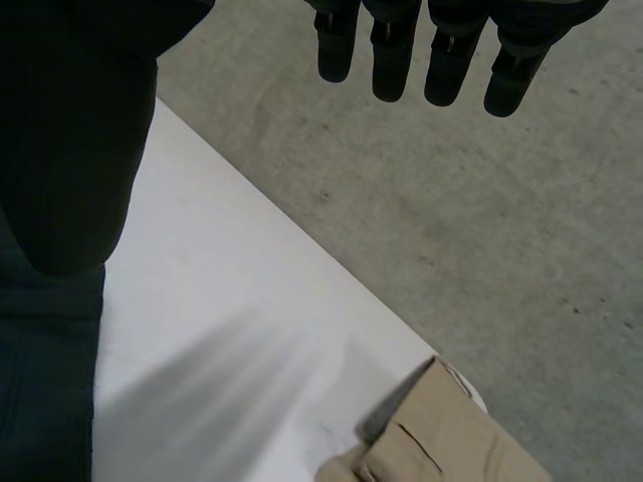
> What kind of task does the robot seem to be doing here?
Handling or folding fabric items
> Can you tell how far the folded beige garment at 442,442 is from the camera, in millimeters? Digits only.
346
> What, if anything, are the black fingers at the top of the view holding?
The black fingers at the top are not holding anything.
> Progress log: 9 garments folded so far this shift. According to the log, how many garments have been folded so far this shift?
9 garments
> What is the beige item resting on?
The beige item is resting on the white tabletop.
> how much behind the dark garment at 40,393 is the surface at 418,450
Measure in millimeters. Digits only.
109
